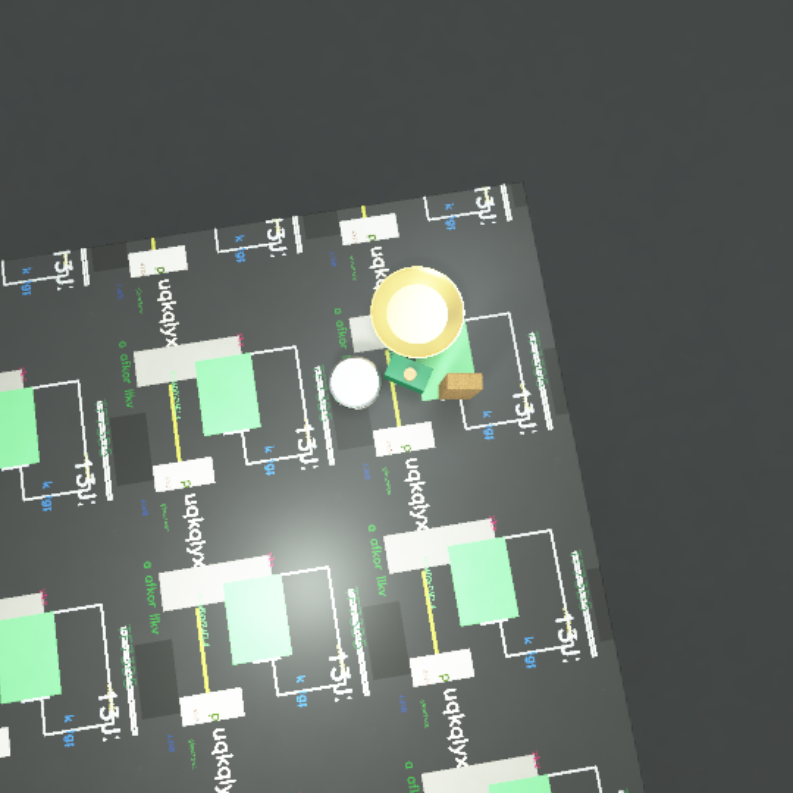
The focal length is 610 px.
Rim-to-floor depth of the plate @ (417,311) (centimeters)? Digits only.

1.3

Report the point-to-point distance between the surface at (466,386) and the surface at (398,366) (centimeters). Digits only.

13.8

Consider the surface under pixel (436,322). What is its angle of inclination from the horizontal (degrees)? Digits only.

1

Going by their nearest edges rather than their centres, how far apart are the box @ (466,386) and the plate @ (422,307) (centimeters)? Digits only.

4.8

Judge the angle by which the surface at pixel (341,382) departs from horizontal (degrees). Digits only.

0

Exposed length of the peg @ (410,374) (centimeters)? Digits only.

1.0

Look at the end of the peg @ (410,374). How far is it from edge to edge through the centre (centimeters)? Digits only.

2.0

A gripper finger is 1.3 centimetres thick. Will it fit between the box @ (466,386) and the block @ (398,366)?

yes

